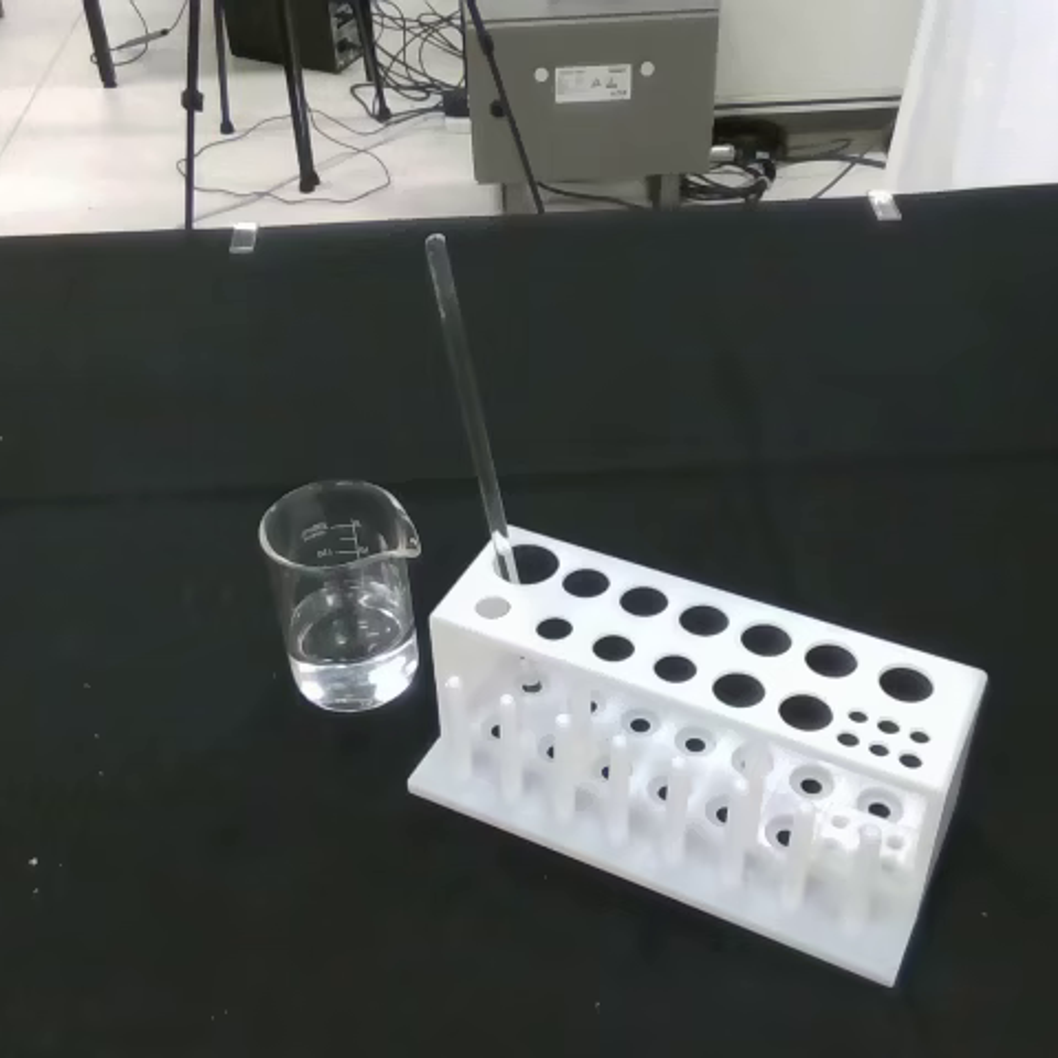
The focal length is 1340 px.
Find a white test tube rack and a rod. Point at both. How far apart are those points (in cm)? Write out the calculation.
White test tube rack: at (728, 750), depth ~ 55.5 cm
Rod: at (437, 258), depth ~ 53.3 cm
Difference in the image plane ~ 23.1 cm
Depth difference = 55.5 - 53.3 = 2.2 cm
Total distance = sqrt(difference in the image plane**2 + depth difference**2) = sqrt(23.1**2 + 2.2**2) = 23.2 cm
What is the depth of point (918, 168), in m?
1.878
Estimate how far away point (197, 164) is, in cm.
285.1
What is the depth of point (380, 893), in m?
0.589
